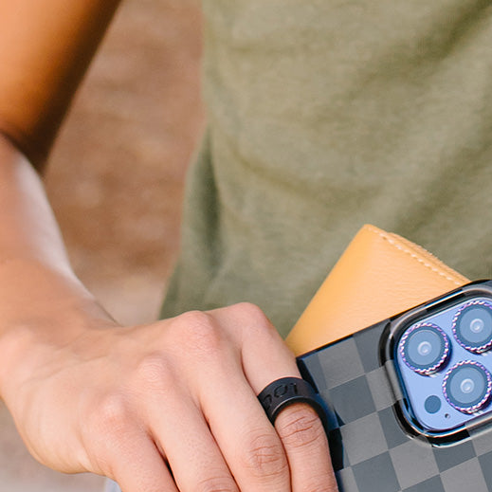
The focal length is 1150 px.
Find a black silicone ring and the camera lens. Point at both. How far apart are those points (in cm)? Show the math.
Black silicone ring: pixel (289, 396), depth ≈ 36.2 cm
Camera lens: pixel (468, 387), depth ≈ 38.5 cm
Difference in the image plane ≈ 5.9 cm
Depth difference = 38.5 - 36.2 = 2.3 cm
Straight-line distance = √(difference in the image plane² + depth difference²) = √(5.9² + 2.3²) = 6.3 cm
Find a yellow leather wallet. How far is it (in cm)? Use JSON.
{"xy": [364, 304], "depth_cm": 40.5}
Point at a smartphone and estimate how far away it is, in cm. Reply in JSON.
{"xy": [421, 432], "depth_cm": 38.5}
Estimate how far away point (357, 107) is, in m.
0.431
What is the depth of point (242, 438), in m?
0.354
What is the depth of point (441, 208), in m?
0.429
